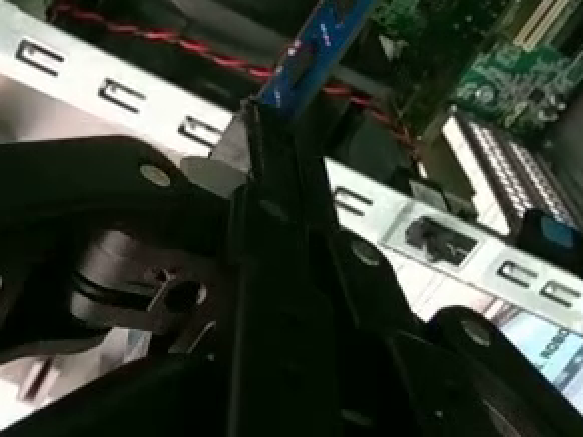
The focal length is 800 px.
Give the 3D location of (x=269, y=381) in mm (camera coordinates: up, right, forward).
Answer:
(-17, -2, 81)

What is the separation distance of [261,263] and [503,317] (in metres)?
0.359

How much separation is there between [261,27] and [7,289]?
4.92 inches

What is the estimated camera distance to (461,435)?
89 millimetres

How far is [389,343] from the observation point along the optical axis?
101 millimetres

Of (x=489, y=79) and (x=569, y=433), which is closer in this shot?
(x=569, y=433)

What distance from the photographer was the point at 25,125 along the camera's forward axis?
0.379m

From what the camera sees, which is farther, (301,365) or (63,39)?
(63,39)

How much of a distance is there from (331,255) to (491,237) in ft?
0.364

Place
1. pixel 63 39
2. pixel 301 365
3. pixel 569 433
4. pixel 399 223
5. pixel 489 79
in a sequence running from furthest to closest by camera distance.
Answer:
pixel 489 79 → pixel 399 223 → pixel 63 39 → pixel 569 433 → pixel 301 365

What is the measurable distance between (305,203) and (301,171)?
0.011 m

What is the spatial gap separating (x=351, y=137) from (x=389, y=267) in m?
0.100

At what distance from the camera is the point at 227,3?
20.3 cm

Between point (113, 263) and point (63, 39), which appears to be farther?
point (63, 39)

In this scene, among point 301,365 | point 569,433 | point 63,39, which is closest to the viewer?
point 301,365

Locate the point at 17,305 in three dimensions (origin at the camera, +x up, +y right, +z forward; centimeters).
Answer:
(-1.1, -3.5, 9.9)

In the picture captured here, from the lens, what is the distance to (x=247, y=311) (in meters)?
0.090

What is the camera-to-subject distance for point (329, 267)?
122 millimetres

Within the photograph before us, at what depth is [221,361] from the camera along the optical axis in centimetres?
8.6

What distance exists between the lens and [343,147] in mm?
222

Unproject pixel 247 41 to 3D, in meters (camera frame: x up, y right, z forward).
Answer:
(0.046, -0.012, 0.204)

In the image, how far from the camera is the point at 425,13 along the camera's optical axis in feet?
1.147

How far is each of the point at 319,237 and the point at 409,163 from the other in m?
0.115
